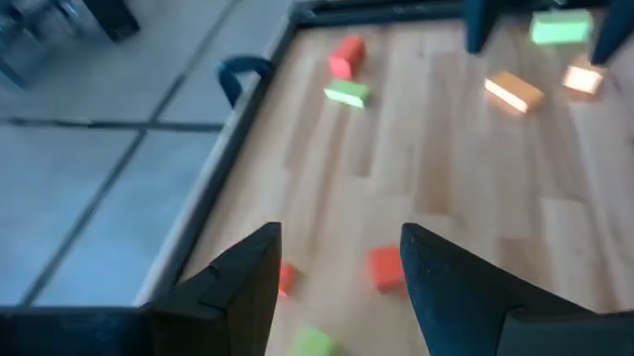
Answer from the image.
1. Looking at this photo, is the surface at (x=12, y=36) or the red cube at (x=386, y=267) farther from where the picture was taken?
the surface at (x=12, y=36)
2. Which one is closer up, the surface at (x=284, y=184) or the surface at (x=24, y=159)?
the surface at (x=284, y=184)
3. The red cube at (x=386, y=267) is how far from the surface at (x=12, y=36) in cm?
about 392.0 centimeters
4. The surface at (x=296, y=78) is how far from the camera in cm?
about 57.6 centimeters
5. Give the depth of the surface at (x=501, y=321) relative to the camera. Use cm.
about 6.1 centimeters
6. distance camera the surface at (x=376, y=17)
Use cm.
about 61.4 centimeters
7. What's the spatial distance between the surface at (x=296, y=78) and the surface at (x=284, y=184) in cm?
about 21.6 centimeters
